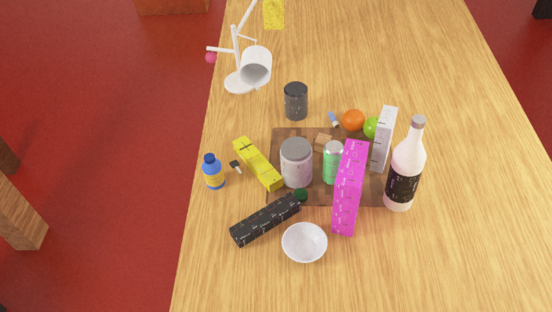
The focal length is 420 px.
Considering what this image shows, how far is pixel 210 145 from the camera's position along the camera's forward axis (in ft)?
4.289

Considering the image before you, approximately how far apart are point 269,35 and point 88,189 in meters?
1.431

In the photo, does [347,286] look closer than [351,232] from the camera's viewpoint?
Yes

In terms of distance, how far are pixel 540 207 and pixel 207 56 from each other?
107.2 cm

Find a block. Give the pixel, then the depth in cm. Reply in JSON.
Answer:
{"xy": [321, 141], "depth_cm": 123.3}

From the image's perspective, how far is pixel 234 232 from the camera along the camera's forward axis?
105.1 centimetres

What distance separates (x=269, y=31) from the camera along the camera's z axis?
1.712 meters

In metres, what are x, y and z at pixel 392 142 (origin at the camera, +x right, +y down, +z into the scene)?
(0.353, -0.042, 1.274)

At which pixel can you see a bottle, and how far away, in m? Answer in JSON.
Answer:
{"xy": [213, 171], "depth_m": 1.134}

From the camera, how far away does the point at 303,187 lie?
1.169 m

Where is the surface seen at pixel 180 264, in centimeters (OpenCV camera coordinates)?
(-23.6, 27.0, 104.5)

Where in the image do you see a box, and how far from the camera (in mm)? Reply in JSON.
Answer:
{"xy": [265, 220], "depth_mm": 1070}

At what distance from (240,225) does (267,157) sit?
269mm

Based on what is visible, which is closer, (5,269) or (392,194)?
(392,194)

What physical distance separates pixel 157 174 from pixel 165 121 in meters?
0.443

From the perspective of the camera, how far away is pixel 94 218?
2.274 meters

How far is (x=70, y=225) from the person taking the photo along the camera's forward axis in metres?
2.252

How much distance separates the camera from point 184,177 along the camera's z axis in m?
2.423

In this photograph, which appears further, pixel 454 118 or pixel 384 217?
pixel 454 118

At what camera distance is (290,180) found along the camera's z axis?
1146 mm
